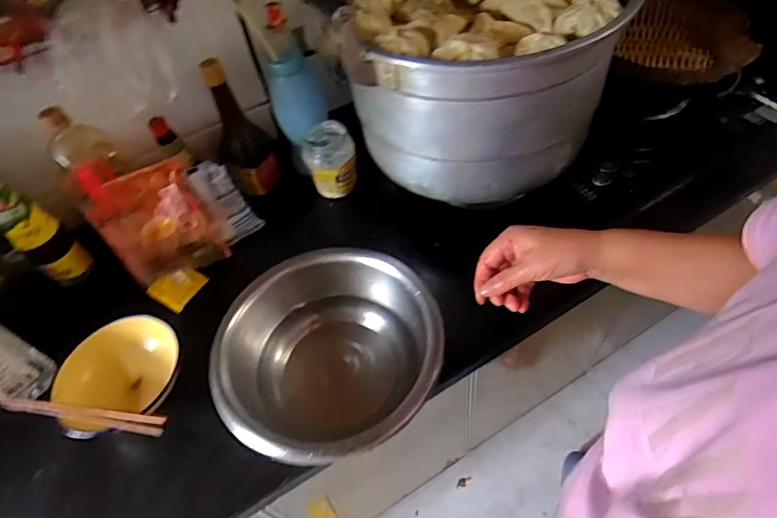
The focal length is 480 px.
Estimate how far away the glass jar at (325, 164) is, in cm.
89.2
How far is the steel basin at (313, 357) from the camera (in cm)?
64.6
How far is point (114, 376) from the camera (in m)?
0.649
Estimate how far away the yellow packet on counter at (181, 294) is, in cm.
81.8
